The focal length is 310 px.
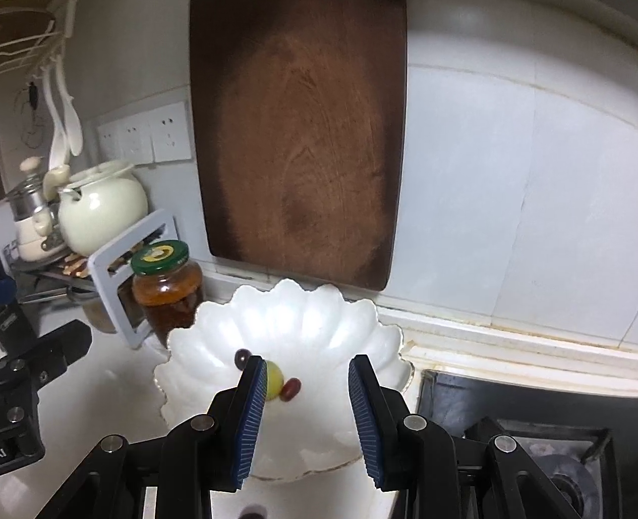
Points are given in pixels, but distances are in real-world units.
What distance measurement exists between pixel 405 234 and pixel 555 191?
7.77 inches

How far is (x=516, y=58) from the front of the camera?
22.3 centimetres

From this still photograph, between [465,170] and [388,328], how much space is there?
0.20 meters

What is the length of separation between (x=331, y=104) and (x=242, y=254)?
240mm

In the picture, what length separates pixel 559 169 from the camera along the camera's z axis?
0.26 m

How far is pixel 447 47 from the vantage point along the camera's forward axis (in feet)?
0.81

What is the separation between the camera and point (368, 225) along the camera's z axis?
34.7 centimetres

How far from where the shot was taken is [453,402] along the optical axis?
1.070 feet

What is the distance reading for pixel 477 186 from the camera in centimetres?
31.0

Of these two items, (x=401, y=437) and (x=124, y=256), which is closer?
(x=401, y=437)

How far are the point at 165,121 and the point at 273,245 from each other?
0.849 ft

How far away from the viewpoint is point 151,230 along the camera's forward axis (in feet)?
1.39

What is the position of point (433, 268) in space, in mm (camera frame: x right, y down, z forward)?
(146, 10, 377)

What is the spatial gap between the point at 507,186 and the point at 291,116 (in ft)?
0.83

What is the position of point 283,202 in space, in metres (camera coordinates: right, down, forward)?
(-0.042, -0.069, 0.374)

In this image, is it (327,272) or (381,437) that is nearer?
(381,437)

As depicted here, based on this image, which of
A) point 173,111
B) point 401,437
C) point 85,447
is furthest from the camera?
point 173,111

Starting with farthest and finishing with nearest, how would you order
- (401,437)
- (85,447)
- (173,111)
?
(173,111) → (85,447) → (401,437)

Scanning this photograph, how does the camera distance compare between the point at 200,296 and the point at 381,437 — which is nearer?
the point at 381,437

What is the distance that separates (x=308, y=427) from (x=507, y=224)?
322 millimetres

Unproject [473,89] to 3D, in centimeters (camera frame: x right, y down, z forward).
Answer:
(16.1, -17.9, 26.1)

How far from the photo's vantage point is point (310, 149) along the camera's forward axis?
330 mm

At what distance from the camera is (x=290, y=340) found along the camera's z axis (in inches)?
16.55
